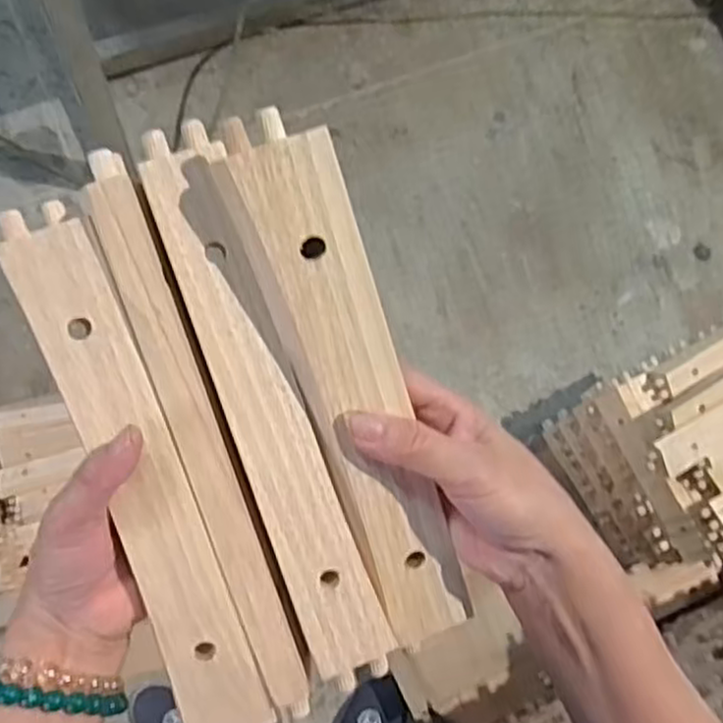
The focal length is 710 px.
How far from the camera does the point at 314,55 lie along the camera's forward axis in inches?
60.19

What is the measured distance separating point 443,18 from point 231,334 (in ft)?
4.879

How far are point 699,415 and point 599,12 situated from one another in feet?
3.617

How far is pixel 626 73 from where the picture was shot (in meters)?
1.534

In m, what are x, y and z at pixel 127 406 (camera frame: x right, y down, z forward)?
(-0.105, 0.020, 0.320)

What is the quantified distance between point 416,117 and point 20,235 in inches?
51.53

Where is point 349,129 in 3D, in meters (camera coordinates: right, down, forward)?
(-0.025, -0.481, 1.478)

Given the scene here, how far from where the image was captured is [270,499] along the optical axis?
12.90 inches

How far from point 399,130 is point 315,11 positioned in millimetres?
323

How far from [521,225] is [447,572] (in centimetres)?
116.5

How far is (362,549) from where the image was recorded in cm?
34.4

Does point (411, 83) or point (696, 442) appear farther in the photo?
point (411, 83)

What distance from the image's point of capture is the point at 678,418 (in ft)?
2.928

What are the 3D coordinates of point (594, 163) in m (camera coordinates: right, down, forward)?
(0.483, -0.409, 1.477)

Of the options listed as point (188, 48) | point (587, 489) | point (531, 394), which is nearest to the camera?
point (587, 489)

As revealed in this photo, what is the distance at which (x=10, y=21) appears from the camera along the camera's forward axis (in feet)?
4.941

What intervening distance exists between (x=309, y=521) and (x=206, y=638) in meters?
0.074

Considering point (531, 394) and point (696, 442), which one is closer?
point (696, 442)

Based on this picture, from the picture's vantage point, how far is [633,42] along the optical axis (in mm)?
1562

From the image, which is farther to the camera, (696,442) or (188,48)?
(188,48)

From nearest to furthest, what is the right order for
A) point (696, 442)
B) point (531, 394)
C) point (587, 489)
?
point (696, 442) → point (587, 489) → point (531, 394)

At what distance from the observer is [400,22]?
1.567m

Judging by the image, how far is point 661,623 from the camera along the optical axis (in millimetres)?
1103
